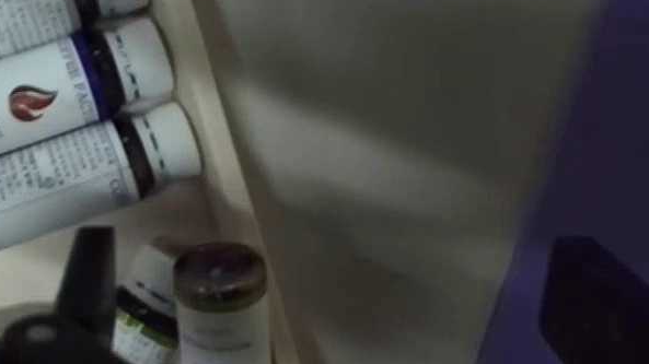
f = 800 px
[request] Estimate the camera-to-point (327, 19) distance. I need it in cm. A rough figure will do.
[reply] 24 centimetres
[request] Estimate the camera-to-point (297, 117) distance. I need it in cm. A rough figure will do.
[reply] 24 centimetres
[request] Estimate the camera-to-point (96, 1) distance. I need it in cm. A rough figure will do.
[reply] 20 centimetres
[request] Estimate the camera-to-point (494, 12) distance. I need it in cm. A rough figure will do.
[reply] 26 centimetres
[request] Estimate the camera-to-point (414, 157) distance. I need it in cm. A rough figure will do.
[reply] 26 centimetres
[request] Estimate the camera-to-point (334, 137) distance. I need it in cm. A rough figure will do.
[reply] 25 centimetres
